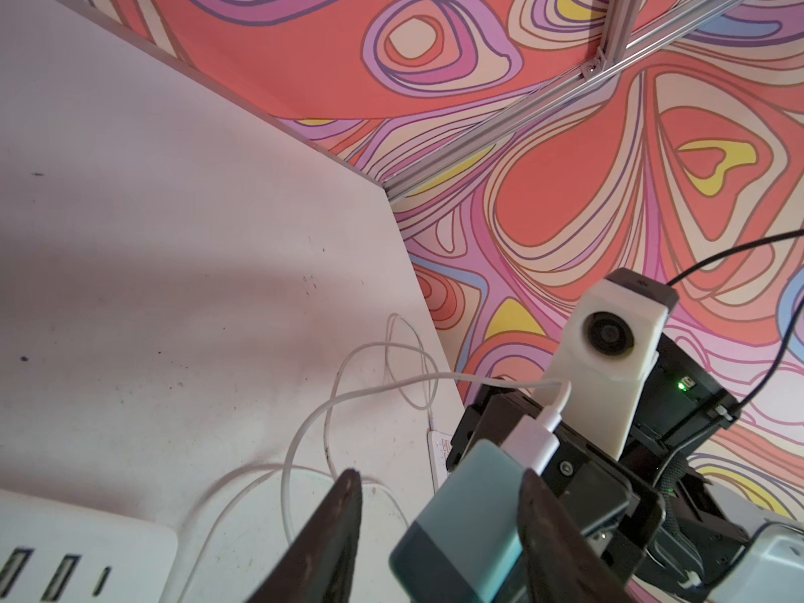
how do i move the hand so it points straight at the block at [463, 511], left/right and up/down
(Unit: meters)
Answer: 0.008 m to the right, 0.008 m down.
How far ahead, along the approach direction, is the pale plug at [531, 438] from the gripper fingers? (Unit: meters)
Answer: 0.020 m.
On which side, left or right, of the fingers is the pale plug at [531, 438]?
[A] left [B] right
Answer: B
